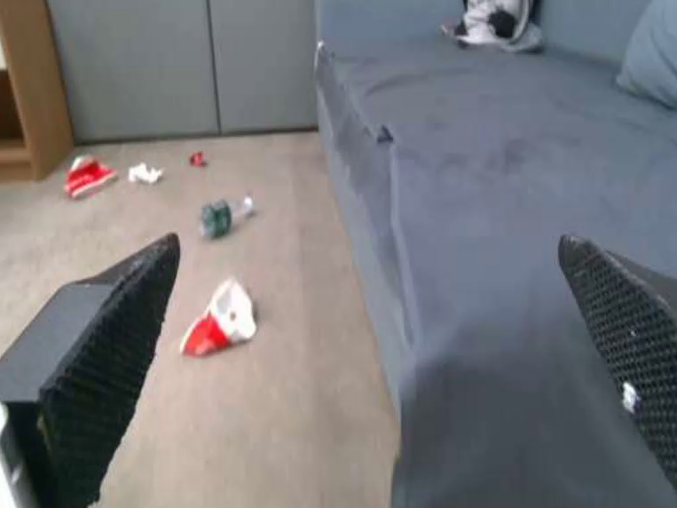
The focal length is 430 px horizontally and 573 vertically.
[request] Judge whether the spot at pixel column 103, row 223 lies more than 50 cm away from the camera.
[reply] Yep
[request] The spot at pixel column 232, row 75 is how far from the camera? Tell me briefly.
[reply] Roughly 171 cm from the viewpoint.
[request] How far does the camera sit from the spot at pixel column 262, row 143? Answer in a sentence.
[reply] I'd say 170 cm.
